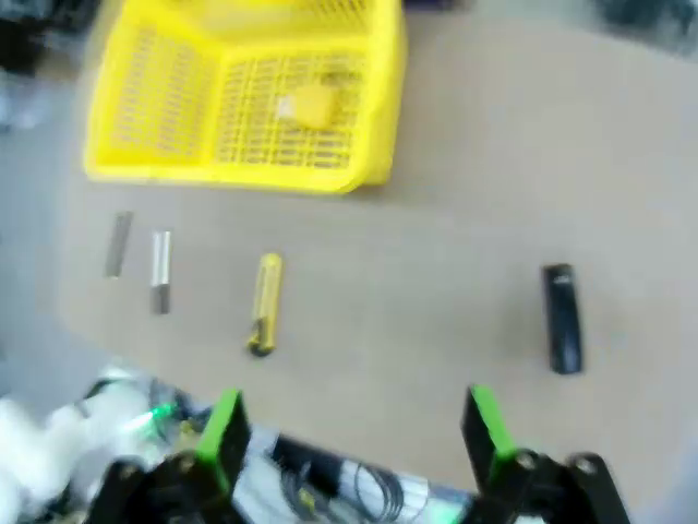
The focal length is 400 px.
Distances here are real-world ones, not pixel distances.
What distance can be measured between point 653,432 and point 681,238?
239mm

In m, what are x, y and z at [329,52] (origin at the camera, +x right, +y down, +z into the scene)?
(-0.024, -0.288, 0.464)

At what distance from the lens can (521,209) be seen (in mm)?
409

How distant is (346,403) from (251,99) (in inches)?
17.09

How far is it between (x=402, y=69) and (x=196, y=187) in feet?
1.12

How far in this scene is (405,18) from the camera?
430 millimetres

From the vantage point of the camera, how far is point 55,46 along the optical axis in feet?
6.19

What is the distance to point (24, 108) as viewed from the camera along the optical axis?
2229 mm

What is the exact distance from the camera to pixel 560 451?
40.1cm

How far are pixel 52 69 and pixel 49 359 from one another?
6.580ft

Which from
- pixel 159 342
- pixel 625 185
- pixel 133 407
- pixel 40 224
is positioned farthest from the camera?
pixel 40 224

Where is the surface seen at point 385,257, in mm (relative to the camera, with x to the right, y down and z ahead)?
(44, -19, 467)

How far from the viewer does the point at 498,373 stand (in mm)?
428

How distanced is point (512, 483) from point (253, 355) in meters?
0.50

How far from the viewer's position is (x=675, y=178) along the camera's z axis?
13.33 inches

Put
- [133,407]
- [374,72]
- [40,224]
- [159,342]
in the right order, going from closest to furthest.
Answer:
[374,72] < [159,342] < [133,407] < [40,224]

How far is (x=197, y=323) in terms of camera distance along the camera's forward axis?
57.6 cm

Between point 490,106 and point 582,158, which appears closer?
point 582,158

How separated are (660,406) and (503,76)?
1.451 feet

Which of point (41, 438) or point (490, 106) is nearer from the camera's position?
point (490, 106)

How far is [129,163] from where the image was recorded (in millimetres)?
427

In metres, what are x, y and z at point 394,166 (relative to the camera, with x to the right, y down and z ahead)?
(0.054, -0.126, 0.455)

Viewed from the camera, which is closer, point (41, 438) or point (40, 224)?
point (41, 438)
